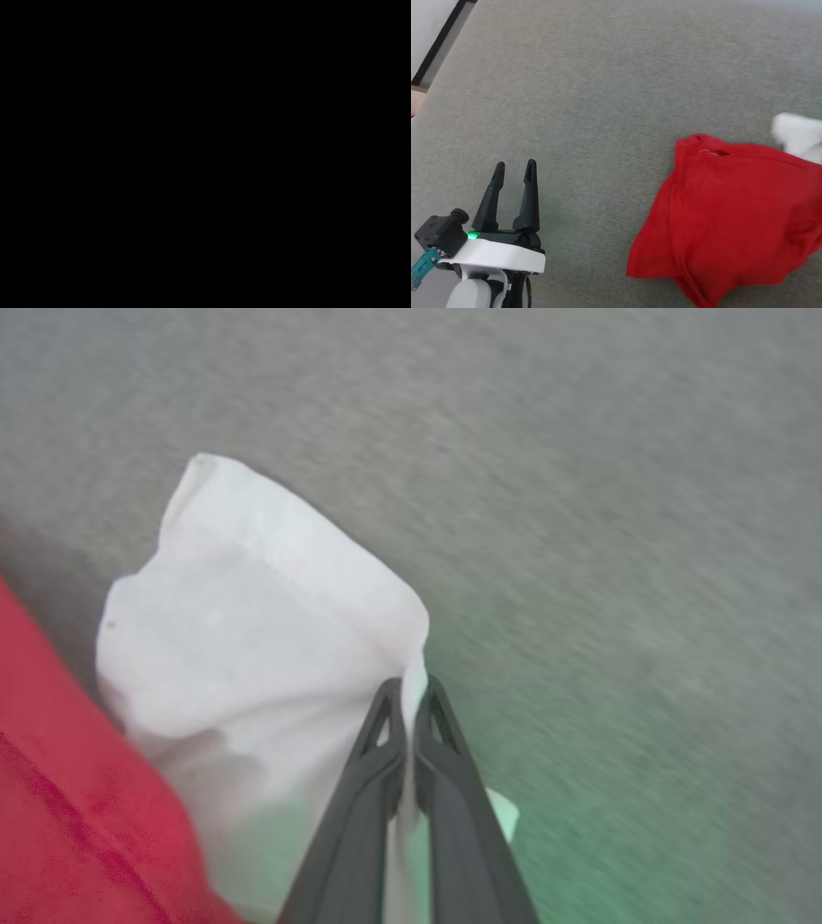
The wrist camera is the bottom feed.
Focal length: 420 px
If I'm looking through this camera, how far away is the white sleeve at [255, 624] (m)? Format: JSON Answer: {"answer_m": 0.096}
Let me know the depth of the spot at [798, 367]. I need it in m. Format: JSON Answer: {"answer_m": 0.112}
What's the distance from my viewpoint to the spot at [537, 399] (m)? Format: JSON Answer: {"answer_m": 0.109}
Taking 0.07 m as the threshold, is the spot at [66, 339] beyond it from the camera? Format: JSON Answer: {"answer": true}
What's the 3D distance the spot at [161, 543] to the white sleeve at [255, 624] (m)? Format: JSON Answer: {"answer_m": 0.036}
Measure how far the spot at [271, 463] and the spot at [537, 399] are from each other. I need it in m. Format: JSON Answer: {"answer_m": 0.070}
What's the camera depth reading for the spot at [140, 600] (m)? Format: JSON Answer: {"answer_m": 0.098}
